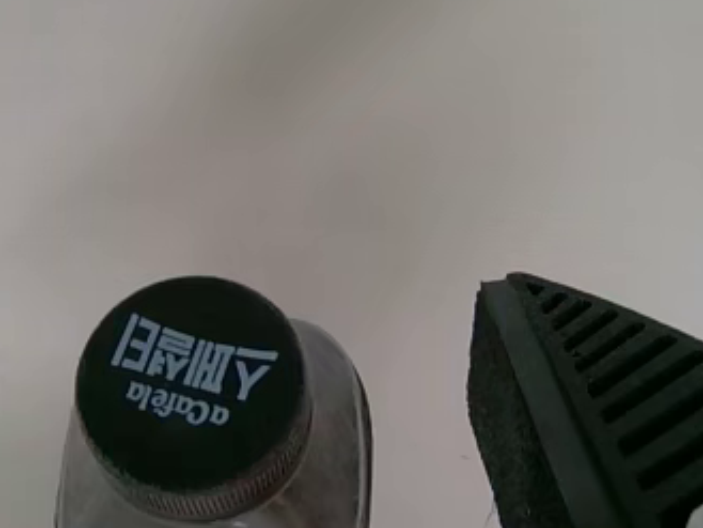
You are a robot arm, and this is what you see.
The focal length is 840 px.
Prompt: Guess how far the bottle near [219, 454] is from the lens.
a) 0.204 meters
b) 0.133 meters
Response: b) 0.133 meters

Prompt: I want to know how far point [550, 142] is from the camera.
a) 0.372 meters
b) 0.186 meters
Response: a) 0.372 meters

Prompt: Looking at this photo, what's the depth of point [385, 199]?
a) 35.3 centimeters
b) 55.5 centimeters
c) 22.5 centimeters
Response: a) 35.3 centimeters

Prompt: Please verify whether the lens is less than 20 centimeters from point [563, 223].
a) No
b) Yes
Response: a) No

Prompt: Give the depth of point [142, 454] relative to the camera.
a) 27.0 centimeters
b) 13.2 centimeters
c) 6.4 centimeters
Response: b) 13.2 centimeters

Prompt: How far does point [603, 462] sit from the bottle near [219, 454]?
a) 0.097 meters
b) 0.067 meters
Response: b) 0.067 meters

